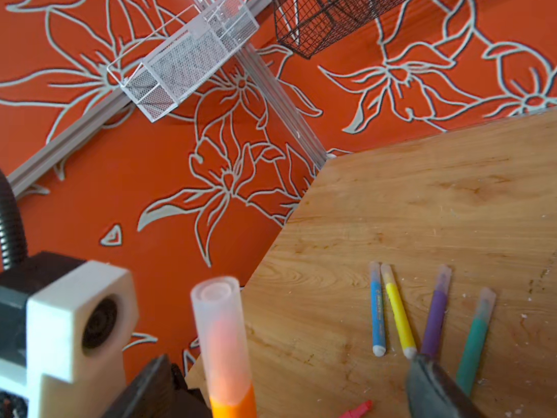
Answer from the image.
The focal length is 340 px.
Moving the purple pen at <438, 304> the greatest distance sideways to touch a side border, which border, right or left, would it touch?
A. left B. right
A
If the robot turned its wrist camera as little as possible so that the blue pen at <374, 266> just slipped out of view, would it turn left or right?
A. left B. right
A
If every pixel's x is replaced by the image width minus x, which side of the blue pen at <374, 266> does the green pen at <482, 315> land on, right or left?
A. right B. left
B
